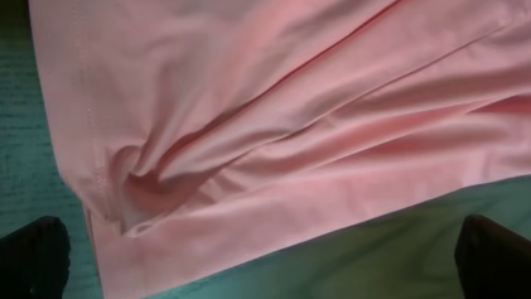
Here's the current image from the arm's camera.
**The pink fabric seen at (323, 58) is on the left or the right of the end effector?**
right

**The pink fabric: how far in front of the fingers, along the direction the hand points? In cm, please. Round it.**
13 centimetres

